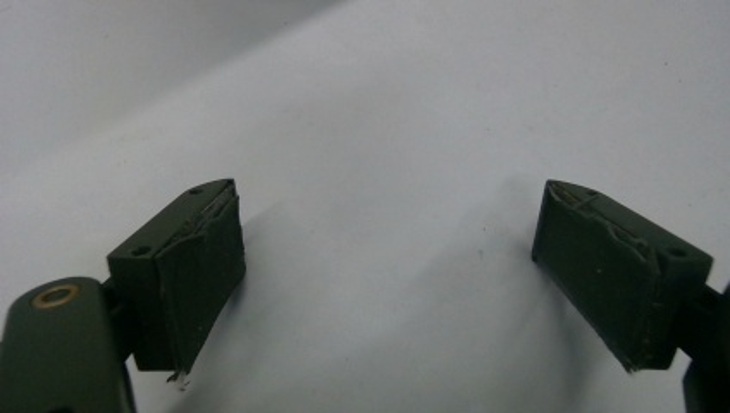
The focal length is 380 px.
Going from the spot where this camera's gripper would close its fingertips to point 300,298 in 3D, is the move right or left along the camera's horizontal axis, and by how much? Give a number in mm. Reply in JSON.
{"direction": "left", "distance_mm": 27}

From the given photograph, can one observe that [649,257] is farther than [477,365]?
No

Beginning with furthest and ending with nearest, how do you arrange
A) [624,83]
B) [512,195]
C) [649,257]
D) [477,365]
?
[624,83] > [512,195] > [477,365] > [649,257]

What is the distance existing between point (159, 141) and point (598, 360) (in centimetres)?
13.8

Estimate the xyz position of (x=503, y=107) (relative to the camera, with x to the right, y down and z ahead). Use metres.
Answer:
(0.047, -0.034, 0.126)

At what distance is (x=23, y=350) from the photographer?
0.167 feet

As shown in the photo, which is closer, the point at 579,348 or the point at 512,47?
the point at 579,348

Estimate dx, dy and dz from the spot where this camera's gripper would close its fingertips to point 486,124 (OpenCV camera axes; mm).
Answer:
(30, -29, 11)

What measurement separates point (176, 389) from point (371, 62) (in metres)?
0.115

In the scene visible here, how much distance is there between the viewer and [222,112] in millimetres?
122

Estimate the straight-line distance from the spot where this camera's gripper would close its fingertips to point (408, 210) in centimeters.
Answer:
0.4

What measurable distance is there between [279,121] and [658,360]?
0.365ft

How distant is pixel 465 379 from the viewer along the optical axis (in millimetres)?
89

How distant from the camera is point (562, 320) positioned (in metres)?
0.096

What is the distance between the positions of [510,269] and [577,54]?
0.091 meters

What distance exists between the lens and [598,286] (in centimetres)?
7.2

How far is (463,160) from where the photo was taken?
0.116 m

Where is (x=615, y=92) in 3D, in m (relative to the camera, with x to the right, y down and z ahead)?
(0.088, -0.040, 0.130)

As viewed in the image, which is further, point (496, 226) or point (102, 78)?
point (102, 78)

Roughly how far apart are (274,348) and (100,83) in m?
0.109

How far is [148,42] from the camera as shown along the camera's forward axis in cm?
13.6

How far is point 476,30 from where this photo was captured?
14.1 centimetres

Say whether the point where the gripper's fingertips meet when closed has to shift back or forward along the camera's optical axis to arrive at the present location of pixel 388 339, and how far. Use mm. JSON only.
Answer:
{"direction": "back", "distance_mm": 19}

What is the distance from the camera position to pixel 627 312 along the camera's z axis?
0.065 meters

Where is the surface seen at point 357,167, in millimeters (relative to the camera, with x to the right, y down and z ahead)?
(-2, -12, 114)

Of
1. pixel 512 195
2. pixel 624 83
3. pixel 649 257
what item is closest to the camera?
pixel 649 257

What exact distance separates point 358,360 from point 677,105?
0.445 feet
